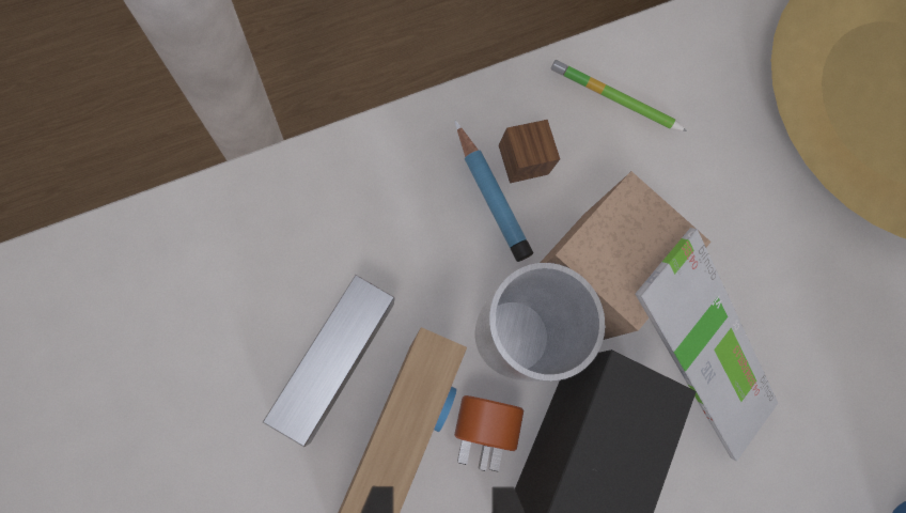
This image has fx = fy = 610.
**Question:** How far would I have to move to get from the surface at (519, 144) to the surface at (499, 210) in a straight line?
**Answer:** 4.9cm

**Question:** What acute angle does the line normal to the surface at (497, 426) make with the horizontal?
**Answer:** 89 deg

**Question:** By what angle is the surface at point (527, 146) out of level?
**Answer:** 0 deg

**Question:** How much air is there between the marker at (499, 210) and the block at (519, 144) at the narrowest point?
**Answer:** 1.1cm

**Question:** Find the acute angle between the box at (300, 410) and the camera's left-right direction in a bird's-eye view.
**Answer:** 60 deg

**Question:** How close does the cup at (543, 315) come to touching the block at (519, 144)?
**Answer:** 8.6cm

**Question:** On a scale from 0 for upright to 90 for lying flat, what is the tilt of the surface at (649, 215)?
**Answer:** 90 deg

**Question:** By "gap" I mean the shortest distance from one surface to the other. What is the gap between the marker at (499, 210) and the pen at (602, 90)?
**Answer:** 9.2cm

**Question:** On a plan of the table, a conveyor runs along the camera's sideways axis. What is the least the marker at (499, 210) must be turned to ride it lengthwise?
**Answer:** 64 deg

